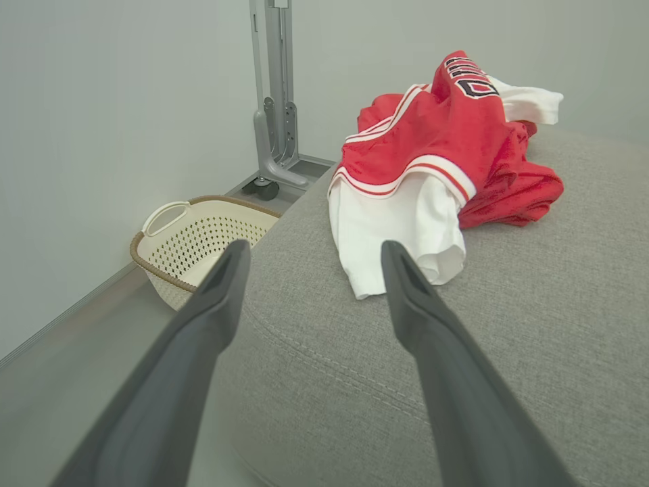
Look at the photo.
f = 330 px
1. Is it more than 430 millimeters from the camera to point (616, 393)?
No.
2. Depth reading at point (562, 333) in mm?
Point (562, 333) sits about 216 millimeters away.
3. Could you estimate how far point (377, 459) is from the camera in mm?
Maybe 214 millimeters.
